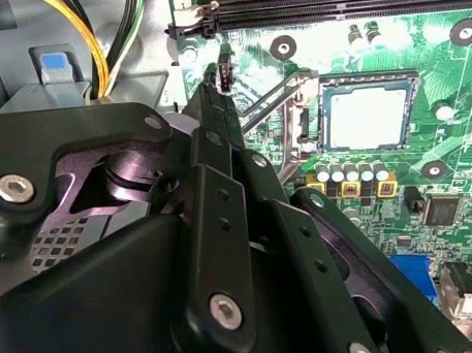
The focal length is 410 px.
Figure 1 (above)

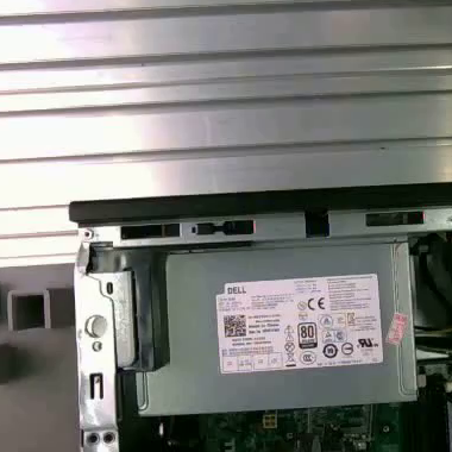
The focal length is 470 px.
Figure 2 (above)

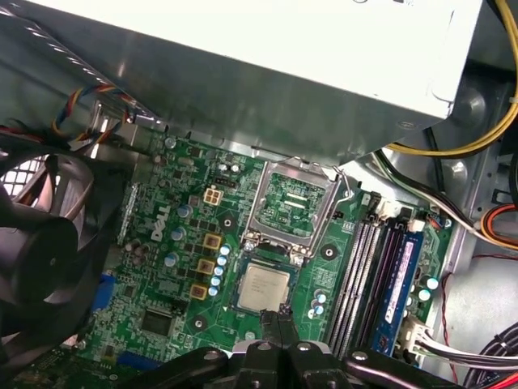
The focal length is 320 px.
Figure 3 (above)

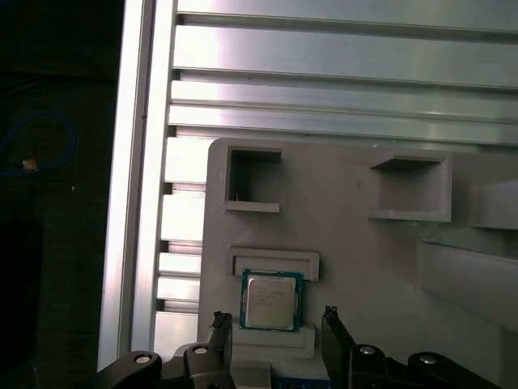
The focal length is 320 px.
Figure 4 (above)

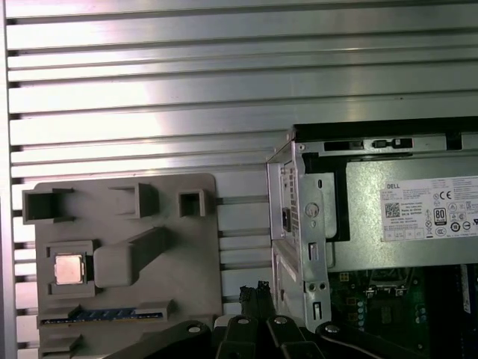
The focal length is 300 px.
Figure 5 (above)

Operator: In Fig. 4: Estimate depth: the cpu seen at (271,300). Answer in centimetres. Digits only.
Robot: 19.7
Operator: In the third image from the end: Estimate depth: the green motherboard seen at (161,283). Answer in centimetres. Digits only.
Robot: 22.9
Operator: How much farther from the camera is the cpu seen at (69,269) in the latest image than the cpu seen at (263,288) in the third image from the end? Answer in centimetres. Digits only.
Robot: 11.5
